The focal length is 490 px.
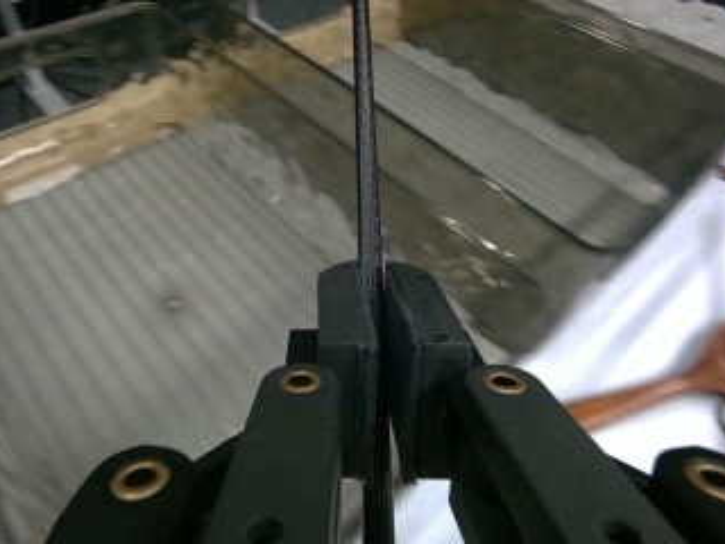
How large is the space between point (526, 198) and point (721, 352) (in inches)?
4.91

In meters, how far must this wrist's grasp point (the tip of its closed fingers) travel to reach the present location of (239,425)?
0.112

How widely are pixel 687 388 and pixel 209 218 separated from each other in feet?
0.790

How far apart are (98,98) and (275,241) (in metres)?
0.132

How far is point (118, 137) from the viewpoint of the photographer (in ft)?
0.933

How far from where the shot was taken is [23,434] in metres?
0.180

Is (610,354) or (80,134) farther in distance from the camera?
(80,134)

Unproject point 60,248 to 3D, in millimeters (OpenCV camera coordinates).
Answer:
(-154, -12, 239)

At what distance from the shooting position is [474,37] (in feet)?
1.114

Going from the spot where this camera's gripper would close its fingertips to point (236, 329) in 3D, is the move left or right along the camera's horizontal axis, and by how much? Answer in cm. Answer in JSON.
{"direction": "left", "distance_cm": 6.0}

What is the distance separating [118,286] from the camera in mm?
229

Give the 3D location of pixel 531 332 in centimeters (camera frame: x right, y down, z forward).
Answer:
(7.3, 2.6, 21.8)

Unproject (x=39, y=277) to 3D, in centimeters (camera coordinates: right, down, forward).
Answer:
(-15.6, 0.3, 22.7)

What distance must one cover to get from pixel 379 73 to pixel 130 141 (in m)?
0.187

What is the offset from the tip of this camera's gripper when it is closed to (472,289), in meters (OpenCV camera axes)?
(0.048, 0.000, 0.114)

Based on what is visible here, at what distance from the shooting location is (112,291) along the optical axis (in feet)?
0.747

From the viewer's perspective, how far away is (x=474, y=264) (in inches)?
8.59

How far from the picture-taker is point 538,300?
0.670 ft

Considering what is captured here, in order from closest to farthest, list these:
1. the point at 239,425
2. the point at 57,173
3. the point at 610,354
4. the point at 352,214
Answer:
the point at 239,425
the point at 352,214
the point at 610,354
the point at 57,173

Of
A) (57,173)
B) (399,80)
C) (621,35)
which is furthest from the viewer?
(399,80)

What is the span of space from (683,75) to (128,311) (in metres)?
0.312

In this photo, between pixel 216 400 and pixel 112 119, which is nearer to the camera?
pixel 216 400

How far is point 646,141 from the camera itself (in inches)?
11.47

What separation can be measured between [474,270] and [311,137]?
92 millimetres

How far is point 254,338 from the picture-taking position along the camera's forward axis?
222 mm

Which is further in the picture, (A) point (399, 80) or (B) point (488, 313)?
(A) point (399, 80)

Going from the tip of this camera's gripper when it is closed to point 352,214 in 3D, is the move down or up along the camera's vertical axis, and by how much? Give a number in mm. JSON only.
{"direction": "up", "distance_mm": 33}
